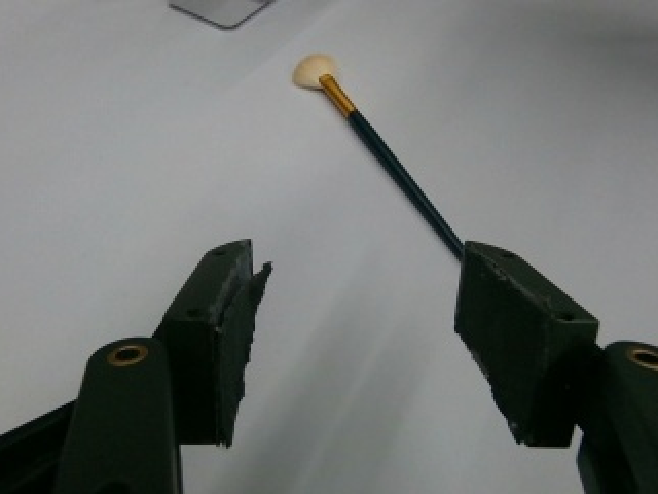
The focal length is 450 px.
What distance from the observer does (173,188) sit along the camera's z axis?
21.7cm

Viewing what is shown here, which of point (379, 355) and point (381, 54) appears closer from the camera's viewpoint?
point (379, 355)

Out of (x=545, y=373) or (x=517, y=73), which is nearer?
(x=545, y=373)

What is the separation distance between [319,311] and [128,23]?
245 mm

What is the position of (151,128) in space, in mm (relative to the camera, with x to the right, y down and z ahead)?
(-97, -64, 239)

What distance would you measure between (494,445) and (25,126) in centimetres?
27.2

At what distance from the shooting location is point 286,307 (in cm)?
18.5

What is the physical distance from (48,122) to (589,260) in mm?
286

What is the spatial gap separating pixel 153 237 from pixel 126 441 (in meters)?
0.162

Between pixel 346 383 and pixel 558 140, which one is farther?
pixel 558 140

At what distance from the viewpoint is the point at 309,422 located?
0.160 metres

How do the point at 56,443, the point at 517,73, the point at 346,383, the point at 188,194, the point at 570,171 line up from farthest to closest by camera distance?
the point at 517,73
the point at 570,171
the point at 188,194
the point at 346,383
the point at 56,443

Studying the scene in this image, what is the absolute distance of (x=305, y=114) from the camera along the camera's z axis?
0.253 meters

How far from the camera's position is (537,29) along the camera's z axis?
321 mm

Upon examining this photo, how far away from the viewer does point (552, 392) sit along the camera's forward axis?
7.4 cm

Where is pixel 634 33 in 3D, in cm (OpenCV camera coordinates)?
(22.2, -15.5, 32.7)

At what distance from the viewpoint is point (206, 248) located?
0.652ft

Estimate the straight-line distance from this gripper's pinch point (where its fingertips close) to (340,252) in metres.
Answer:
0.090

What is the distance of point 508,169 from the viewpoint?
23.9 cm

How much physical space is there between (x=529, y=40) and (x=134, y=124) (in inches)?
10.58

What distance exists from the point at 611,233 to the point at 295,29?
229 millimetres

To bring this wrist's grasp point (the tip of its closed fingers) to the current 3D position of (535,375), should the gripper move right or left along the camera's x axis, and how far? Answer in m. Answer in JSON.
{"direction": "right", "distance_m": 0.027}

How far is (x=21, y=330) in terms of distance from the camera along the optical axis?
172 mm

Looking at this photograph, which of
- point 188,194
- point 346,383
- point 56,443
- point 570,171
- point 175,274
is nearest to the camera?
point 56,443

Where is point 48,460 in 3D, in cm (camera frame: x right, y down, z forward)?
(-3.9, 3.0, 6.0)

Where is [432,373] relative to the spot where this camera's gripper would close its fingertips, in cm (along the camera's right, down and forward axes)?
(3.3, 4.3, 6.1)

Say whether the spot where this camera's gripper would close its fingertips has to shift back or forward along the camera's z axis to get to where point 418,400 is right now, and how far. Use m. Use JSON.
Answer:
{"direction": "forward", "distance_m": 0.055}
